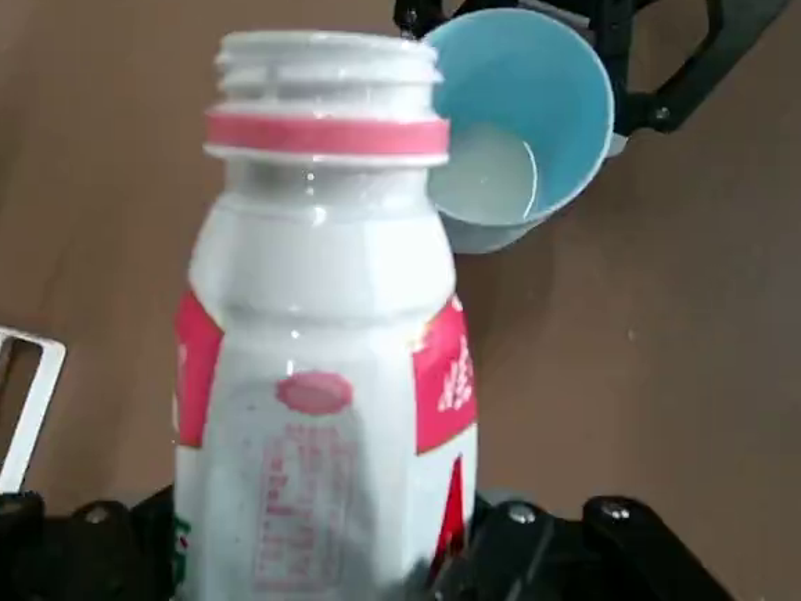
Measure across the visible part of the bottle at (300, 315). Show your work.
Physical span ≈ 4.6 cm
Edges: (180, 315), (463, 315)
Apparent span = 463 - 180 = 283 px
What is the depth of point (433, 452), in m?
0.09
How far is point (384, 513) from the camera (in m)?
0.08
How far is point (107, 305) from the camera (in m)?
0.26
